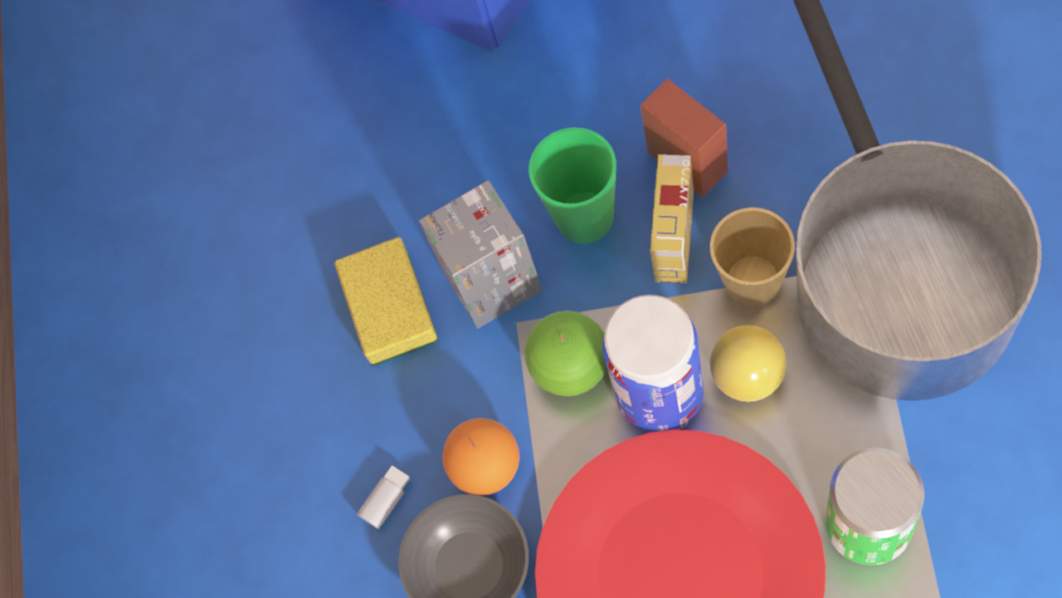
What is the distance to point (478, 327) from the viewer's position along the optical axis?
150.4 cm

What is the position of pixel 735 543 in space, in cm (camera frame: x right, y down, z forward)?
(17.6, 21.1, 139.7)

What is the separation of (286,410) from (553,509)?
0.901ft

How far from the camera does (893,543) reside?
4.292 ft

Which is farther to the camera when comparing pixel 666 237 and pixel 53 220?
pixel 53 220

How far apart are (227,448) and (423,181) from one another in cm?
31.5

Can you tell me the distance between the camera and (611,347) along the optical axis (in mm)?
1318

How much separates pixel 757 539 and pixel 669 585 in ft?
0.280

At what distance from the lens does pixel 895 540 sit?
1.300 metres

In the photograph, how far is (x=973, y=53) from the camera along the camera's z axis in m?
1.541

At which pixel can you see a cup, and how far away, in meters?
(576,179), 1.518 meters

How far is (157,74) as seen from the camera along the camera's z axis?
165.5 cm

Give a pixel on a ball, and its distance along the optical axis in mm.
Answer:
(747, 363), 1391 mm

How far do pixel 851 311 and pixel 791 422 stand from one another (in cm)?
11.7

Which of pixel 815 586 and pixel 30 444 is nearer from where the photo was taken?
pixel 815 586

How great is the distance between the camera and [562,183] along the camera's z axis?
1513 millimetres

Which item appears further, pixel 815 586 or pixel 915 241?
pixel 915 241

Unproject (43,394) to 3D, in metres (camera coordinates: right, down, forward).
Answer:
(-0.463, 0.090, 1.541)

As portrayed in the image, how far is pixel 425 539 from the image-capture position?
4.673 feet
